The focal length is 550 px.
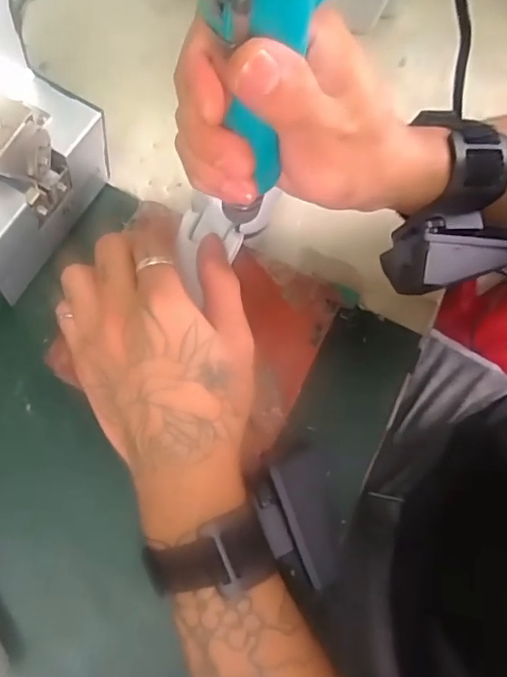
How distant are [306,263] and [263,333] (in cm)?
9.0

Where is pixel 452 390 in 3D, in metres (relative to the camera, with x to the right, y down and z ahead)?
(0.175, 0.046, 0.547)

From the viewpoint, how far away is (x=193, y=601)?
25.9 cm

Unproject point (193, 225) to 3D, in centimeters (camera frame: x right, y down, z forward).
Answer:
(-4.0, -7.0, 33.2)

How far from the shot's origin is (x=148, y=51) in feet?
1.45

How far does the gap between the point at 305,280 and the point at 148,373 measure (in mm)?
137

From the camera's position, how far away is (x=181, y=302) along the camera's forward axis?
27.1 centimetres

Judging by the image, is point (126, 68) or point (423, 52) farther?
point (423, 52)

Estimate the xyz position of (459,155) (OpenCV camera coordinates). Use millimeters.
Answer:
(99, -93, 296)

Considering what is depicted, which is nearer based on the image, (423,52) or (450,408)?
(423,52)

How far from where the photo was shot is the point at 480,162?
29.9cm

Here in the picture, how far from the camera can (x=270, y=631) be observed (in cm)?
25.9

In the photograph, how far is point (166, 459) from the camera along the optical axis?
0.891 feet

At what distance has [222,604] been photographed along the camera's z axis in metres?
0.26

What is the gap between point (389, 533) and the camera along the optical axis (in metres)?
0.50

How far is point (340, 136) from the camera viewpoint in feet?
0.78

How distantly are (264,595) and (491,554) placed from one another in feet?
0.81

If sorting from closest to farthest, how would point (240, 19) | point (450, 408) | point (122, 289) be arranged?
1. point (240, 19)
2. point (122, 289)
3. point (450, 408)

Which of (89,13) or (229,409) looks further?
(89,13)

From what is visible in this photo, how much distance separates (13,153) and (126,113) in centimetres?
14.2

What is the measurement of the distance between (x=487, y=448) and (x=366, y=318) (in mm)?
172

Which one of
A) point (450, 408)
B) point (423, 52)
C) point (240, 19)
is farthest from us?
point (450, 408)

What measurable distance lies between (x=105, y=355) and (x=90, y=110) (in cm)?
16.0
